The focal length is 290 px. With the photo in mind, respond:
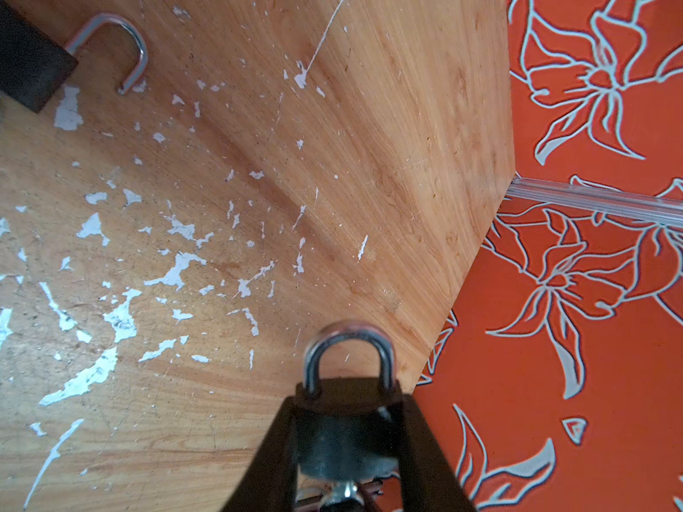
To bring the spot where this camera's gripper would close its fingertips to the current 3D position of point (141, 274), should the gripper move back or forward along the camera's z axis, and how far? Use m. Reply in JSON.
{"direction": "forward", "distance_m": 0.084}

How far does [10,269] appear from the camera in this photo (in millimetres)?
140

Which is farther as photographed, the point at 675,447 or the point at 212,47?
the point at 675,447

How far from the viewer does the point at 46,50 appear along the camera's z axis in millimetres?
119

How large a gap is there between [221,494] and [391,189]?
1.123 feet

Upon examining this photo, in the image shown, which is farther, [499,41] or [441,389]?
[441,389]

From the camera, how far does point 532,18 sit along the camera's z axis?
0.431 m

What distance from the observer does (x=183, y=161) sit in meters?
0.177

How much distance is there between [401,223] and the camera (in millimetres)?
378

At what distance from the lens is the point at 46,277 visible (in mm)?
149

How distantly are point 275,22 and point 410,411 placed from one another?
8.92 inches

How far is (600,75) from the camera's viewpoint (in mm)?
445

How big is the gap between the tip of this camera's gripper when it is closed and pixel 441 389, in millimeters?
637

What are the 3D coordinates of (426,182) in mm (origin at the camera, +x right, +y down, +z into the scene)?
(118, -95, 393)

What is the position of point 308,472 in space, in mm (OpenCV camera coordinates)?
(-10, 62, 90)

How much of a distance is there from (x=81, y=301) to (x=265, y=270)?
0.380ft

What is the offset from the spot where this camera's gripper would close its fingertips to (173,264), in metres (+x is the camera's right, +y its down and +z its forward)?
(-0.111, -0.043, 0.096)

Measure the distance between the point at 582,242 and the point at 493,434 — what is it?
42.7 centimetres

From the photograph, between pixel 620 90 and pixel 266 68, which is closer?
pixel 266 68

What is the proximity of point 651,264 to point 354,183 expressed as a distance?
2.125 feet

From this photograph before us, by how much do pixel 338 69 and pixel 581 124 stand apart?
1.789 feet

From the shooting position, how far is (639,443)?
0.466 metres

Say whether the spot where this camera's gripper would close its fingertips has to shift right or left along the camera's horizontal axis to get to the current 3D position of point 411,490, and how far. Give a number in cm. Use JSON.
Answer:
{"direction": "right", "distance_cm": 1.8}

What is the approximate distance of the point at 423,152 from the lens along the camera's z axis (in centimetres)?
36.7

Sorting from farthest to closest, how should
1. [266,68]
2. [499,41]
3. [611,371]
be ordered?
[611,371] > [499,41] > [266,68]

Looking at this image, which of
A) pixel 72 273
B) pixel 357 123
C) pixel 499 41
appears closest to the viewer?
pixel 72 273

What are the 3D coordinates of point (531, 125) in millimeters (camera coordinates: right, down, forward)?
(394, -254, 581)
